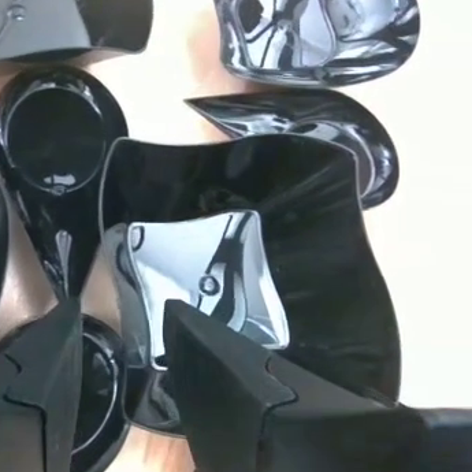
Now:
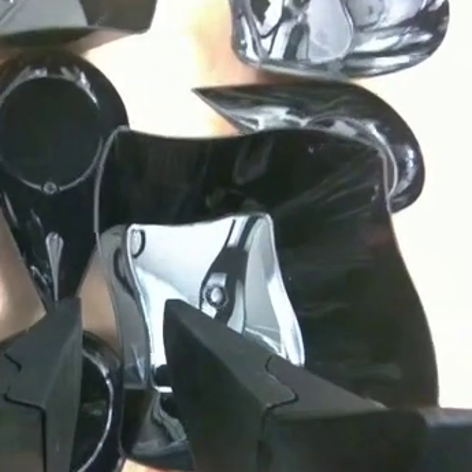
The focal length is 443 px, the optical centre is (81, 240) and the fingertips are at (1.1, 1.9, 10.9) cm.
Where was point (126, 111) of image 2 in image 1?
[125, 119]
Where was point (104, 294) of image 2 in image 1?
[109, 285]
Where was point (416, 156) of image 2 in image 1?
[391, 156]
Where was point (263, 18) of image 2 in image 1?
[250, 32]
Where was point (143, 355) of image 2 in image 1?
[144, 342]
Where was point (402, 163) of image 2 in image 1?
[379, 162]
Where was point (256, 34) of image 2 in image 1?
[244, 47]
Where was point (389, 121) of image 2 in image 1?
[367, 124]
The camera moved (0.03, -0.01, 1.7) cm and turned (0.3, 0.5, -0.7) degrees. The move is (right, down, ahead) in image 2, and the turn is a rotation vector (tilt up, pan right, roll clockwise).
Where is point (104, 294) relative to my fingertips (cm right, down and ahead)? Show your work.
Same point in image 1: (109, 285)
Lens distortion: small
With the camera's turn undone = (109, 285) rotated by (-0.3, -0.5, 0.7) degrees = (105, 288)
Shift in y = 288 − 294 = -6 px, too small to triangulate
Depth ≈ 14.5 cm
Right of the camera = (x − centre x) × depth / focal length = (104 − 81) × 14.5 / 443 = 0.8 cm
Down from the camera = (y − centre y) × depth / focal length = (294 − 240) × 14.5 / 443 = 1.8 cm
From the fingertips = (right, down, depth) − fingertips = (0.8, 1.8, 14.5) − (1.1, 1.9, 10.9) = (-0.3, -0.1, 3.6) cm
Between the fingers? no
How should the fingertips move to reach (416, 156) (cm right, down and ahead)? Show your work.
Same point in image 1: (391, 156)
Lens distortion: small
With the camera's turn undone = (391, 156) rotated by (-0.3, -0.5, 0.7) degrees = (386, 163)
Shift in x = 386 − 416 = -30 px
Pixels from centre = 386 − 81 = 305 px
Depth = (focal length × move right − pixels from centre × move ahead) / shift = (443 × 0.03 − 305 × 1.7) / (-30) = (13.29 − 518.5) / (-30) = -505.21 / (-30) = 16.8 cm
Right of the camera ≈ 12.9 cm
Down from the camera ≈ -3.2 cm
From the fingertips = (right, down, depth) − fingertips = (12.9, -3.2, 16.8) − (1.1, 1.9, 10.9) = (11.8, -5.1, 5.9) cm
Between the fingers? no
